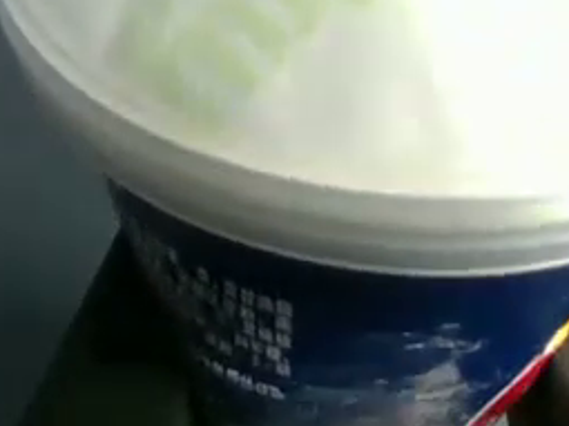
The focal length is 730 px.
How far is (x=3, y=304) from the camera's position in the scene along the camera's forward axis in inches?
9.85

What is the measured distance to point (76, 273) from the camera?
10.19 inches

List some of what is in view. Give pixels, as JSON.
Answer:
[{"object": "can", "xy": [335, 208]}]

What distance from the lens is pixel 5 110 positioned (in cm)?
29.3

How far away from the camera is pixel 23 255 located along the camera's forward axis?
0.26 meters

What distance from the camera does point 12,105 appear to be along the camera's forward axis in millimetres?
295
